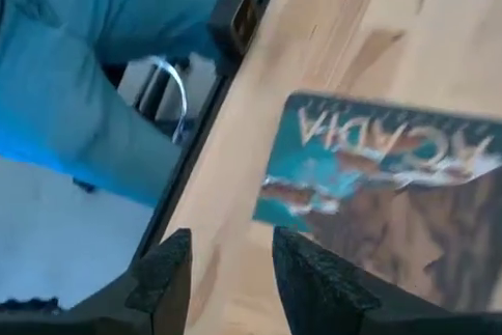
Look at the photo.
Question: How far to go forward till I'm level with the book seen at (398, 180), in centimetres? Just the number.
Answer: 10.4

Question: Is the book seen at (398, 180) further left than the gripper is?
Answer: no

